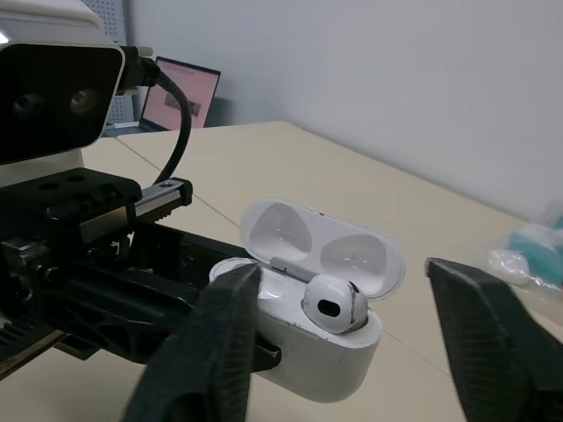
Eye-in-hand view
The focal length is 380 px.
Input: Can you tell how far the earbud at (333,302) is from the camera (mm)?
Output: 99 millimeters.
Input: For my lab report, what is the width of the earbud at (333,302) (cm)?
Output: 1.8 centimeters.
